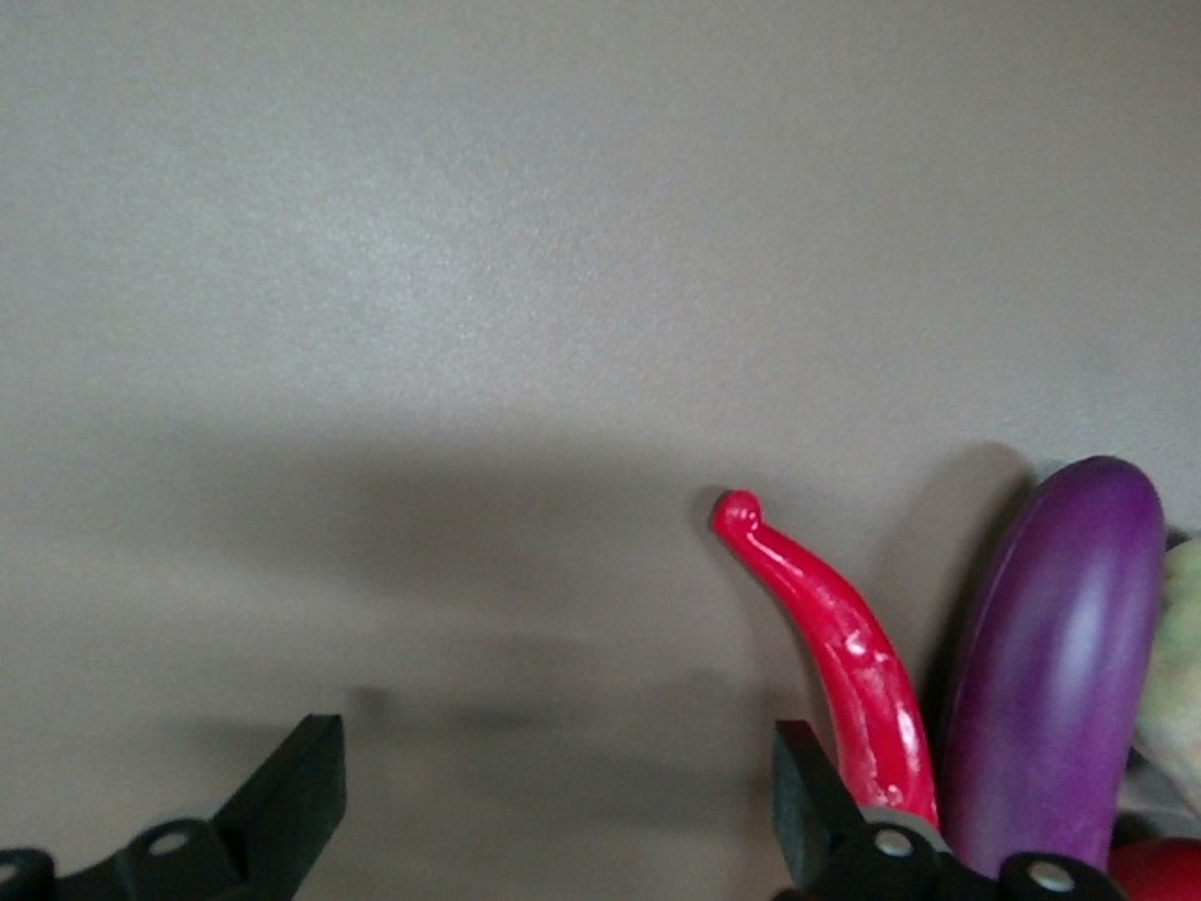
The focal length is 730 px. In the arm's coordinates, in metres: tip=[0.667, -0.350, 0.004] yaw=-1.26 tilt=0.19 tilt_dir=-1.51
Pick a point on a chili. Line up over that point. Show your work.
Chili: pixel (836, 648)
Going straight down, the gripper lands at: (554, 710)
Error right in the picture ≈ 0.066 m
Error up in the picture ≈ 0.015 m
Picture right, in the arm's axes = (cos(yaw), sin(yaw)) = (cos(-1.26), sin(-1.26)) = (0.306, -0.952)
Picture up, in the arm's axes = (-sin(yaw), cos(yaw)) = (0.952, 0.306)
Move = error right * picture right + error up * picture up = 0.066 * (0.306, -0.952) + 0.015 * (0.952, 0.306) = (0.034, -0.058) m
Target = tip + move = (0.667, -0.350) + (0.034, -0.058) = (0.701, -0.408) m
Distance to move = sqrt(0.034^2 + (-0.058)^2) = 0.067 m
Lined up before the move (within 0.02 m)? 0.067 >= 0.02, so no
